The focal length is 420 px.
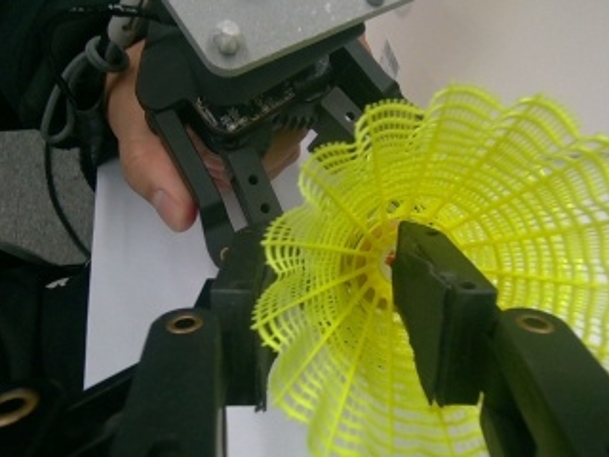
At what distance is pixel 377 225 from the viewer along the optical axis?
12.1 centimetres

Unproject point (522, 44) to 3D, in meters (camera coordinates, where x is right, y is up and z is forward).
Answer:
(0.128, 0.108, 0.242)

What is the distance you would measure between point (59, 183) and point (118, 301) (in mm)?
988

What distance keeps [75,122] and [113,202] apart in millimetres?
59

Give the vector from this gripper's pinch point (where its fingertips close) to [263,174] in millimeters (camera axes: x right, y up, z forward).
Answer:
(-22, 24, 24)

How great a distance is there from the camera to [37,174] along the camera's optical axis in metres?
1.04

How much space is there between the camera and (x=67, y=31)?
17.3 centimetres

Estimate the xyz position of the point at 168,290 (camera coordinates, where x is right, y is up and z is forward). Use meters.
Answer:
(-0.071, -0.032, 0.217)

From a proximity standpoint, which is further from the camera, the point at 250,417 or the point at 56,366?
the point at 56,366

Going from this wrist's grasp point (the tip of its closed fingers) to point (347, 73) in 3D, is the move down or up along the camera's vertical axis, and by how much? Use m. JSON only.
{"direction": "up", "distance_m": 0.063}

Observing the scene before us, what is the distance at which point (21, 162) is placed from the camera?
1042mm

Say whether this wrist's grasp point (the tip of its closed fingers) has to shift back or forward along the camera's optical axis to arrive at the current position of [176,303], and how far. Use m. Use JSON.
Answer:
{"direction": "forward", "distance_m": 0.101}

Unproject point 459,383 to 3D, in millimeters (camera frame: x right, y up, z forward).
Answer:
(28, -28, 76)

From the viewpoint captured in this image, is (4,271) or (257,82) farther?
(4,271)

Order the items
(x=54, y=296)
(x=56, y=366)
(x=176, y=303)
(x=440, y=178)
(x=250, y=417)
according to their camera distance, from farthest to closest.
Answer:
(x=54, y=296) → (x=56, y=366) → (x=176, y=303) → (x=250, y=417) → (x=440, y=178)

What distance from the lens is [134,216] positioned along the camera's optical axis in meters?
0.23

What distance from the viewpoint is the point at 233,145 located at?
0.446ft

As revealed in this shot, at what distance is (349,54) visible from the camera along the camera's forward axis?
147 mm

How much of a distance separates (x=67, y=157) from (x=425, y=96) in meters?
1.09

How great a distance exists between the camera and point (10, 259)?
1.162 feet

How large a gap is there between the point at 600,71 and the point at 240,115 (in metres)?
0.24

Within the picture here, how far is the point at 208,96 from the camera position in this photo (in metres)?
0.13

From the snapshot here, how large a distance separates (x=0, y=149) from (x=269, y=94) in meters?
1.20

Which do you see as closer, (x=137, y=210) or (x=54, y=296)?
(x=137, y=210)

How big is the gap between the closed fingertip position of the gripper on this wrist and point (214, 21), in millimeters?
63

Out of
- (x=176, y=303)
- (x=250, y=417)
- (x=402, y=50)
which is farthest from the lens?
(x=402, y=50)

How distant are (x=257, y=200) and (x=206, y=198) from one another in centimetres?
1.6
